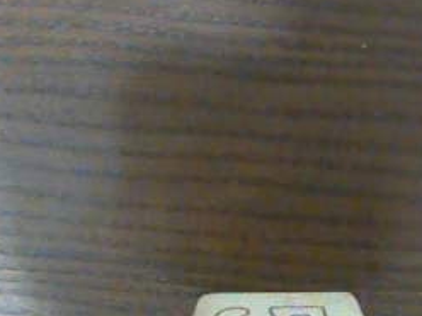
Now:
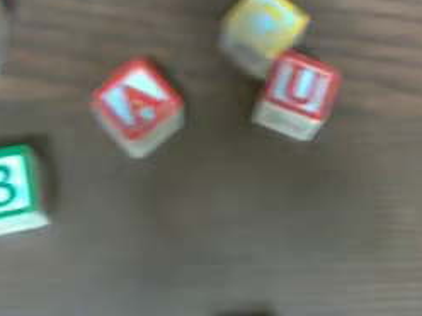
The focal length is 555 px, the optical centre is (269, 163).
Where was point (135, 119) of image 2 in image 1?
out of view
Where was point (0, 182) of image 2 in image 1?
out of view
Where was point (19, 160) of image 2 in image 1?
out of view
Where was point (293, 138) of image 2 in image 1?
out of view
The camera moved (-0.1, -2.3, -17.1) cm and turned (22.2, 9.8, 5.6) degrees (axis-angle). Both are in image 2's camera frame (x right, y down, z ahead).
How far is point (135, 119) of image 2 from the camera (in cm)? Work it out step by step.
Same point in image 1: out of view, so can't triangulate
Estimated depth ≈ 24.6 cm
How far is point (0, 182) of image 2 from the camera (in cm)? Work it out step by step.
Same point in image 1: out of view, so can't triangulate
Estimated depth ≈ 22.9 cm
